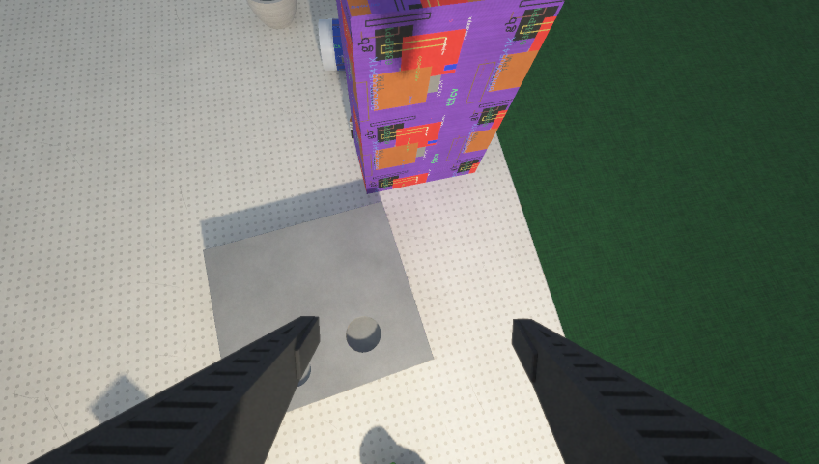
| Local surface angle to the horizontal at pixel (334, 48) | 53 deg |
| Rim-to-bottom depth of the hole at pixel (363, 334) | 11 mm |
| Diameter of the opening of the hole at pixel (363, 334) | 31 mm |
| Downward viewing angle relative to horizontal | 71 deg |
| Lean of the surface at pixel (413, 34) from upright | 0 deg |
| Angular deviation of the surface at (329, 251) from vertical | 90 deg |
